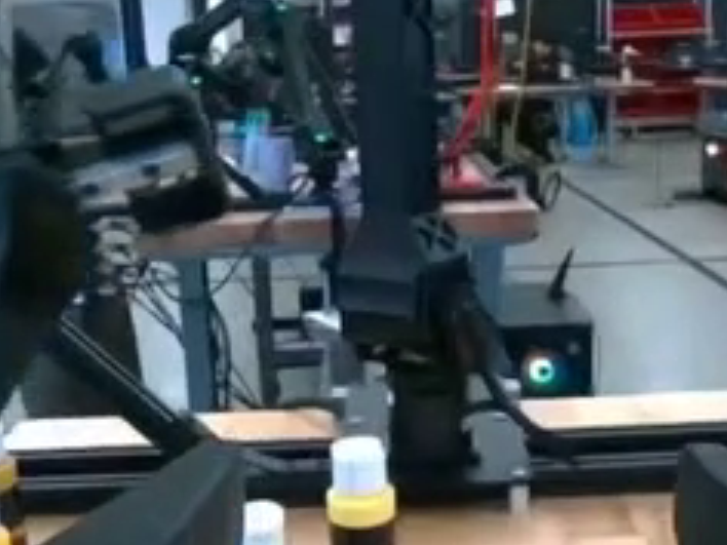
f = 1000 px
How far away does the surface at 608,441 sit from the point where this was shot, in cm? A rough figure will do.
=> 69
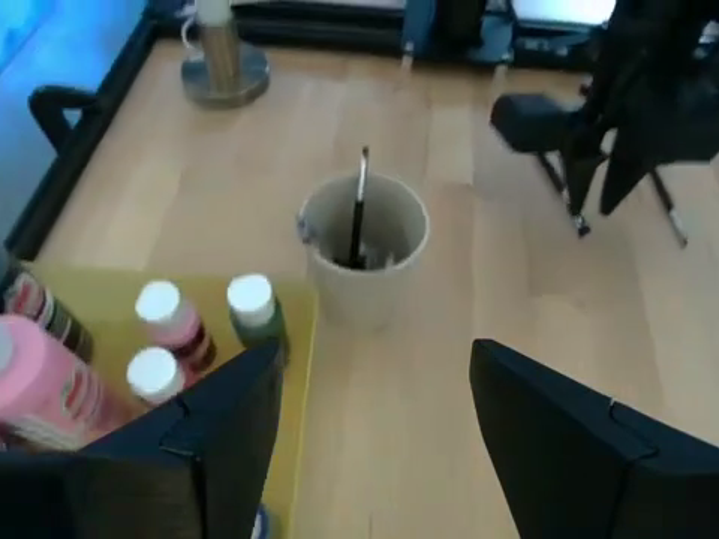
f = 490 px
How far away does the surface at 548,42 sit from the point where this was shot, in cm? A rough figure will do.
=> 57
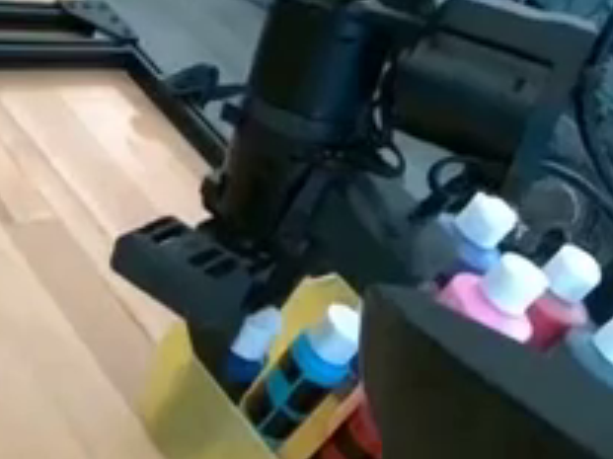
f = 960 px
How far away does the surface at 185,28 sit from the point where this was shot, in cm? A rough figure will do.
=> 317
